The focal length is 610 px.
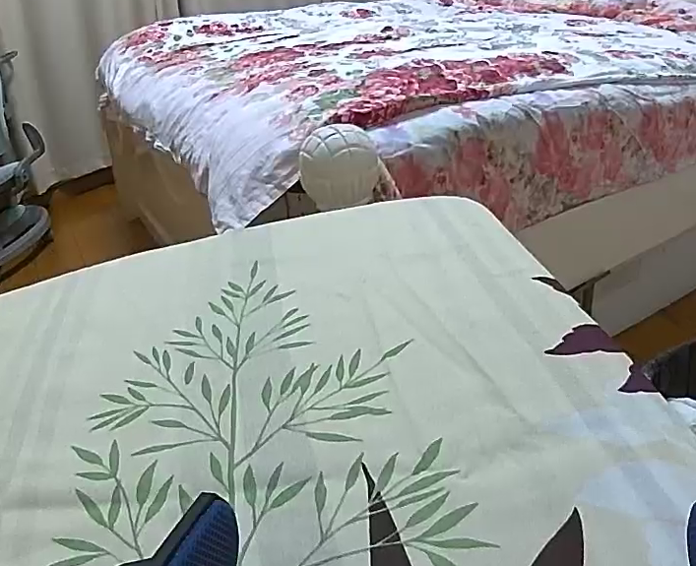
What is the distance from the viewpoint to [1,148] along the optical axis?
2.173 m

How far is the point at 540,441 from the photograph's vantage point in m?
0.246

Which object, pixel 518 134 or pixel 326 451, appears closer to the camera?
pixel 326 451

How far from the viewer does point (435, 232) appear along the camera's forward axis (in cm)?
43.1

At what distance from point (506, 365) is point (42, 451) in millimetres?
243

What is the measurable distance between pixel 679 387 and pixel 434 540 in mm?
269

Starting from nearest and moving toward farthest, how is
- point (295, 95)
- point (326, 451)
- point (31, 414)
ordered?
point (326, 451) → point (31, 414) → point (295, 95)

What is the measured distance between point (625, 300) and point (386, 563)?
1209mm

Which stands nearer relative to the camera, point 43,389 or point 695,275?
point 43,389

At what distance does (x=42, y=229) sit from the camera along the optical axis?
7.325 ft

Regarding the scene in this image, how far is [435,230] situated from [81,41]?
8.751 feet

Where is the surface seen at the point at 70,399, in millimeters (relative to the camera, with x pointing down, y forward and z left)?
(60, 313, 159)

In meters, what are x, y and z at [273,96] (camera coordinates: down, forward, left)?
(-0.265, 0.841, 0.113)

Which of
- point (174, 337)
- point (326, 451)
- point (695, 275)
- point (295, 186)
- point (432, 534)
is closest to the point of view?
point (432, 534)

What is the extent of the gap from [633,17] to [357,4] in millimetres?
1140

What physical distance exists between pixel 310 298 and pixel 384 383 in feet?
0.315

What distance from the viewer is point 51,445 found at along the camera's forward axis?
0.281 m

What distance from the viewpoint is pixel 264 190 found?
0.715 meters

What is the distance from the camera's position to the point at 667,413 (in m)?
0.252

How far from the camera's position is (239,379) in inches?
12.22

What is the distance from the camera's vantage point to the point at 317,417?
27.6 centimetres

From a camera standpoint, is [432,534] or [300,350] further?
[300,350]

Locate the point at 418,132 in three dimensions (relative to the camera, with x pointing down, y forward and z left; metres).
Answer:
(-0.194, 0.761, -0.086)
